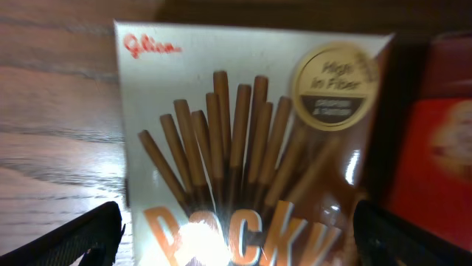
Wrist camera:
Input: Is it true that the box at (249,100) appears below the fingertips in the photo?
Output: No
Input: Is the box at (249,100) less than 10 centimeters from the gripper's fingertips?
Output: Yes
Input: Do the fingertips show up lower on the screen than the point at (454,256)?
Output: No
